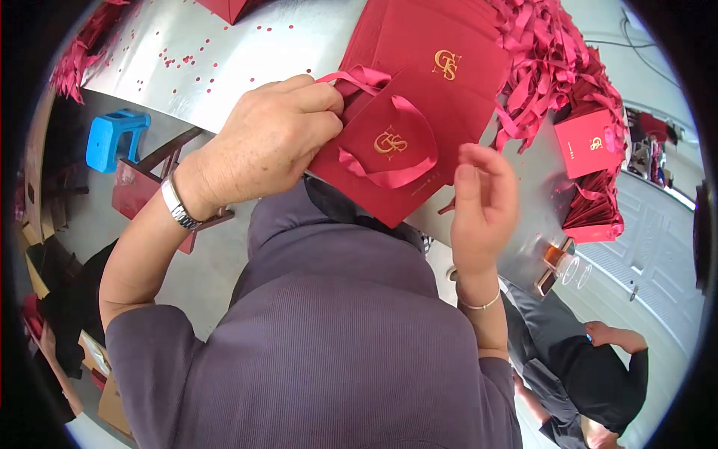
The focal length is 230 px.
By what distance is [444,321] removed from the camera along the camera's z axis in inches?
7.98

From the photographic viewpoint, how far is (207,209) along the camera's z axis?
0.475 ft

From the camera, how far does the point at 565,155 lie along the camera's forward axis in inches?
11.74

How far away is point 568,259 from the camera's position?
0.350 metres

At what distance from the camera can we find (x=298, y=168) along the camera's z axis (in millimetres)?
170

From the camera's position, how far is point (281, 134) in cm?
13.2

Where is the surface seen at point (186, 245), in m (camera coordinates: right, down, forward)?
(-0.477, 0.024, 0.484)

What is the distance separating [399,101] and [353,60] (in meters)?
0.062

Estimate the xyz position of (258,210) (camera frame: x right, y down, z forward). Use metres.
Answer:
(-0.166, -0.042, 0.340)

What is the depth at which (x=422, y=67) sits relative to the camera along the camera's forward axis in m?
0.169

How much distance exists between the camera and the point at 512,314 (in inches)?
40.54

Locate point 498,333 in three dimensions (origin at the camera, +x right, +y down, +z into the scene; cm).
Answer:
(18.4, 13.2, 25.2)

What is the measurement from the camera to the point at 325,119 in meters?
0.146
